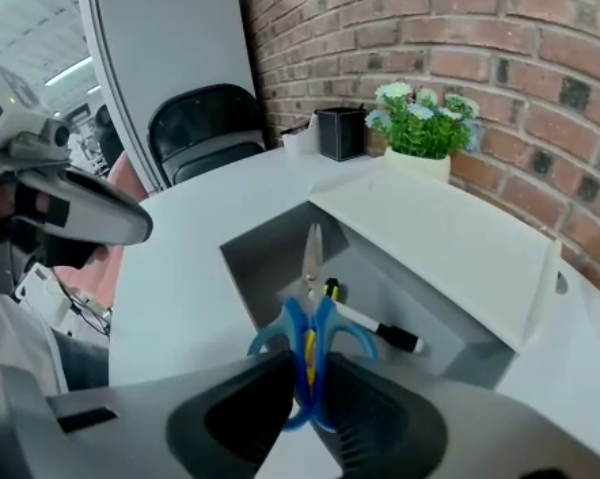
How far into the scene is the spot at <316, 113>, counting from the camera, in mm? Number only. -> 490
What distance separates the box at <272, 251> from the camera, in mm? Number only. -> 241
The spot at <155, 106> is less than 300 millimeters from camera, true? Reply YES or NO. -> NO
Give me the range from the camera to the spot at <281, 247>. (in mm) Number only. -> 244
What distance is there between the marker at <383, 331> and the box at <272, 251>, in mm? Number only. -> 149
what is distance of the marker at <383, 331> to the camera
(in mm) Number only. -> 152
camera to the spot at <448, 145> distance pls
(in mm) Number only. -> 271
